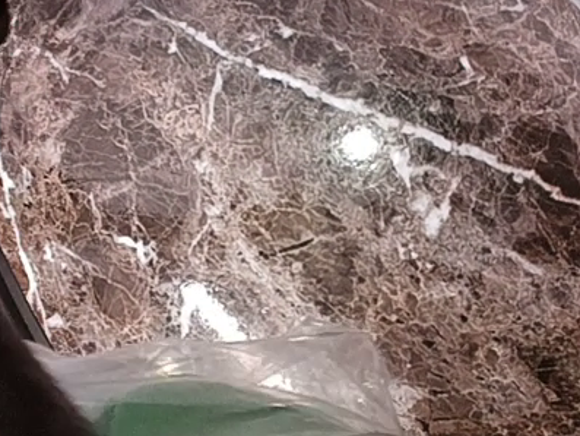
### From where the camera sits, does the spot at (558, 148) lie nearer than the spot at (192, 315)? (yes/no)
yes

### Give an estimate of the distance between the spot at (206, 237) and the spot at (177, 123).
about 2.6 inches

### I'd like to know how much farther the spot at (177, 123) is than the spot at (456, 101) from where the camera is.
about 2.1 inches

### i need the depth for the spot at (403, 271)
about 7.9 inches

